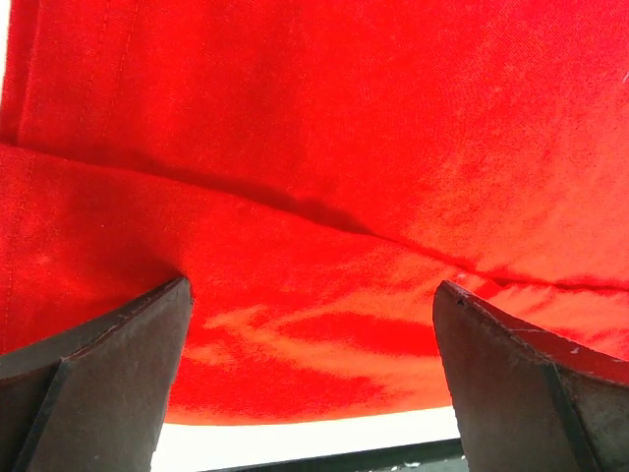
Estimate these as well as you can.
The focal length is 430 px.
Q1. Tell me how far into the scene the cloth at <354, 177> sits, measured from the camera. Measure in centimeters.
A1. 14.9 centimeters from the camera.

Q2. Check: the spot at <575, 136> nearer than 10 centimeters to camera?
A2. No.

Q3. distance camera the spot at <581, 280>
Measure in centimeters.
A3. That's 25.0 centimeters.

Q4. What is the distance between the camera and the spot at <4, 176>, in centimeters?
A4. Approximately 10.5 centimeters.

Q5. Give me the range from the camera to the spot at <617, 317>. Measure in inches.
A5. 11.3 inches.

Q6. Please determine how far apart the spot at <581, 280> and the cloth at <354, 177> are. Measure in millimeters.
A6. Approximately 181 millimeters.

